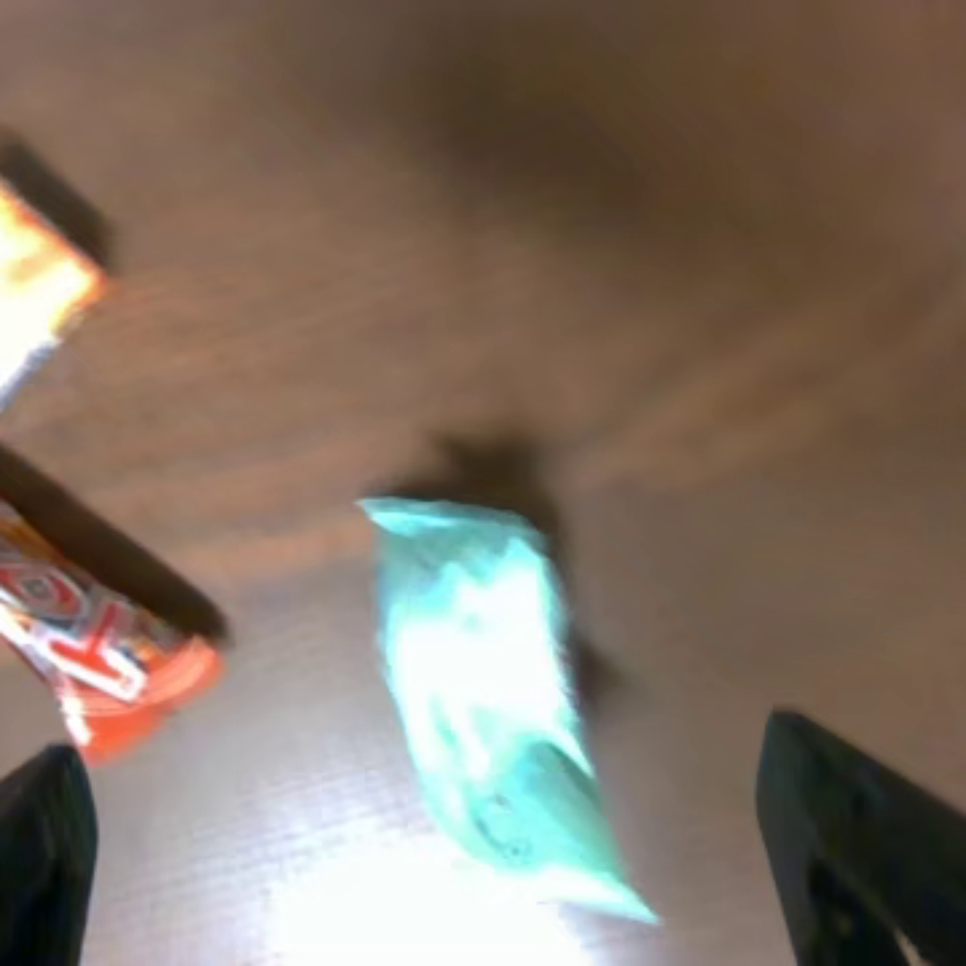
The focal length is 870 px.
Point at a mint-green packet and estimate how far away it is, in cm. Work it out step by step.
Position in the image: (470, 599)
Endpoints: (410, 740), (569, 693)
Apparent size = √((569 − 410)² + (740 − 693)²) = 166 px
Actual size ≈ 4.7 cm
Depth = focal length × actual size / apparent size = 870 × 4.7 / 166 = 24.6 cm
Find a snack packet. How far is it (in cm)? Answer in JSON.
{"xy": [119, 666], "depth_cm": 25.5}
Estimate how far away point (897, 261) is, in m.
0.281
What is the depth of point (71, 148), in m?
0.291
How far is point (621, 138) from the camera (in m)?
0.285
